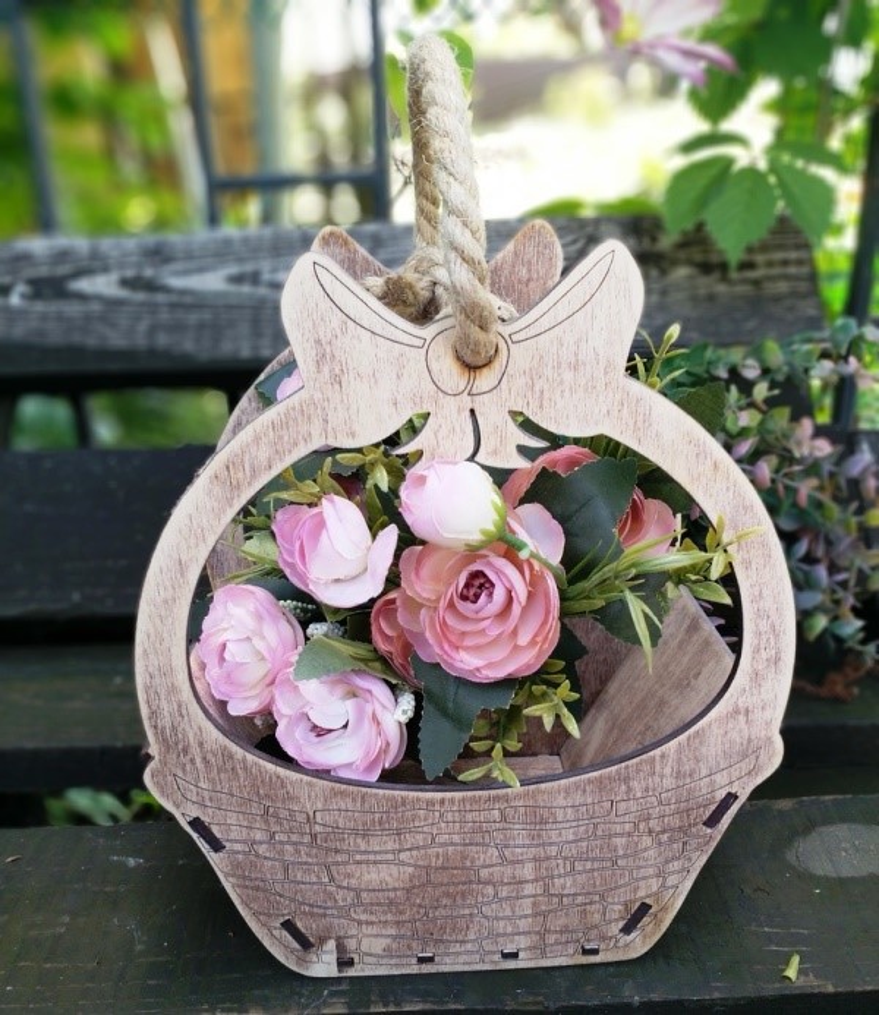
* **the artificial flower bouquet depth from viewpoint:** 430 millimetres
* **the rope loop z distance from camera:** 420 millimetres
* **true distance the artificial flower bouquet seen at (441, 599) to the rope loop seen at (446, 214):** 114 millimetres
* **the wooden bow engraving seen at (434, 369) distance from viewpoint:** 426 millimetres
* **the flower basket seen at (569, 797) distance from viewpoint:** 462 millimetres
